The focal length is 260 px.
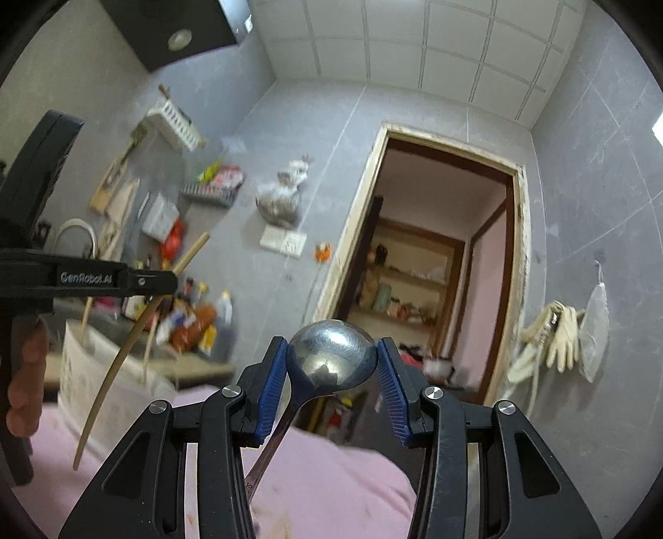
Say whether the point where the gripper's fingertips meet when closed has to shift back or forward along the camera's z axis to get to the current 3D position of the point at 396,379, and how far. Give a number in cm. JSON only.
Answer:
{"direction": "back", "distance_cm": 4.3}

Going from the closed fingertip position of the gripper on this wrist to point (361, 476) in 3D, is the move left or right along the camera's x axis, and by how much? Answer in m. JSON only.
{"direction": "right", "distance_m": 0.054}

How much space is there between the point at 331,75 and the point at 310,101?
259 millimetres

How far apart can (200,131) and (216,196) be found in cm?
37.1

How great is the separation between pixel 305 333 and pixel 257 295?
81.8cm

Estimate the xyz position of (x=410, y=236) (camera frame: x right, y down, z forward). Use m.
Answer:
(0.740, -0.368, 2.220)

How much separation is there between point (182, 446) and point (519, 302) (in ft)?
3.44

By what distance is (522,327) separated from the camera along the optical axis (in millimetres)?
734

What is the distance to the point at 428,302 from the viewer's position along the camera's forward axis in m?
2.12

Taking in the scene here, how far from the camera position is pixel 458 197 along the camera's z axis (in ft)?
6.23

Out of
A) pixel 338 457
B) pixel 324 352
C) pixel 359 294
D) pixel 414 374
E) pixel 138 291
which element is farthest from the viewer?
pixel 359 294

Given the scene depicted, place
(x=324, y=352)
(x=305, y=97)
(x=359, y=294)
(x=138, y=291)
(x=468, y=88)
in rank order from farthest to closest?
(x=359, y=294)
(x=305, y=97)
(x=468, y=88)
(x=138, y=291)
(x=324, y=352)

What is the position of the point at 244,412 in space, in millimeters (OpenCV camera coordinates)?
(-27, 43, 70)

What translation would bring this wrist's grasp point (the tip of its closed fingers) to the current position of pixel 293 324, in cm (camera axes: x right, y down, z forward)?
(-12.0, 12.6, 72.7)

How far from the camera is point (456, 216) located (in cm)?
212.3

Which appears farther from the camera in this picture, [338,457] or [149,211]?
[149,211]

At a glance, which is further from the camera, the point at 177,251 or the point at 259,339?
the point at 177,251

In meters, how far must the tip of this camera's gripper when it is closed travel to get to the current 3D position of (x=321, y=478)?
0.35

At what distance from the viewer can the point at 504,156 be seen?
0.92 m

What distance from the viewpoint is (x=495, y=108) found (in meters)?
0.94

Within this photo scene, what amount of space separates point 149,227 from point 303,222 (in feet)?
2.05

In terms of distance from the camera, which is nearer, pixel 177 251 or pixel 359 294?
pixel 177 251

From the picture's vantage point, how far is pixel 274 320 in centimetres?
86.9

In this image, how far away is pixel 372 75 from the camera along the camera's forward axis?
108.5 cm

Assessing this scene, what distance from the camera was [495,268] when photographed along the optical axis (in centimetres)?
135.9

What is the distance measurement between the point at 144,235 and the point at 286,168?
65.0 cm

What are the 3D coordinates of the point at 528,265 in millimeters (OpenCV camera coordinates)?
(800, -44, 792)
